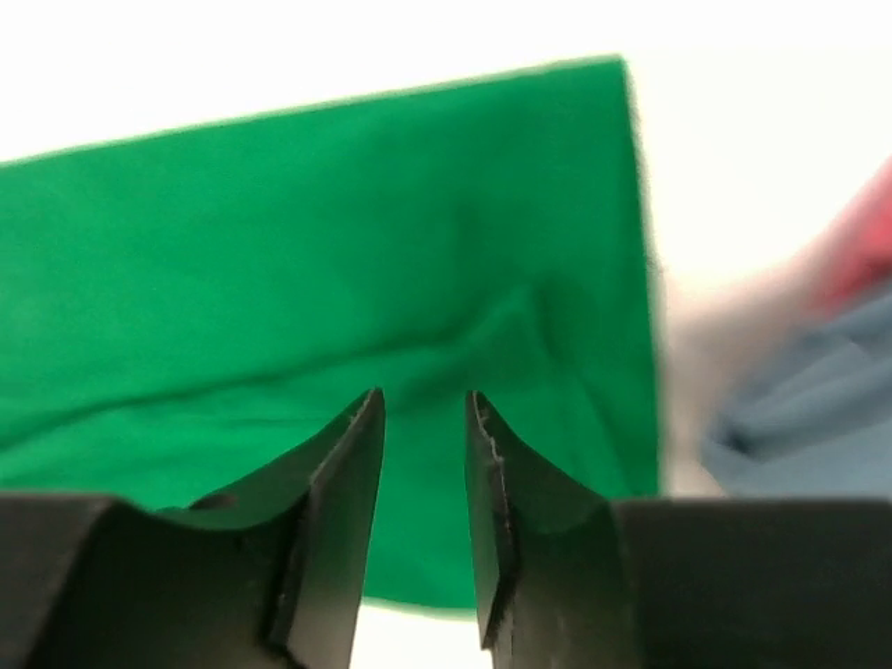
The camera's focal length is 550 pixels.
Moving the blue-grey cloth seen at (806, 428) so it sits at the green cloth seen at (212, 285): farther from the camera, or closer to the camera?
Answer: Farther
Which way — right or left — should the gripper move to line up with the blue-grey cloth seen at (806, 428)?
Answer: Right
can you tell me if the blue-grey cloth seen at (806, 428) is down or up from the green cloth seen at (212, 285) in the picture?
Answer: Down
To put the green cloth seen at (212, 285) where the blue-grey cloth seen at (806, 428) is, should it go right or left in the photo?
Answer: Right
